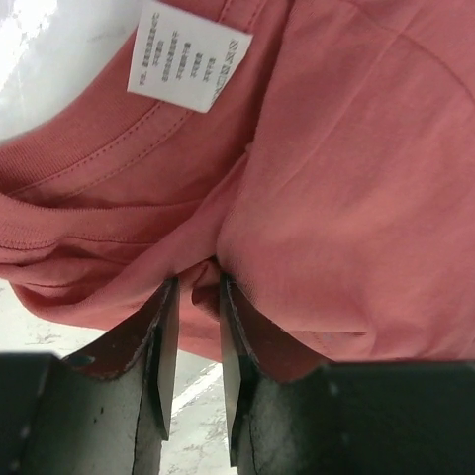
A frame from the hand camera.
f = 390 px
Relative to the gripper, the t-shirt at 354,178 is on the right.
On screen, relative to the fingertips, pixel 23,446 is lower.
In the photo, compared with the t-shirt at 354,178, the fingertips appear lower.
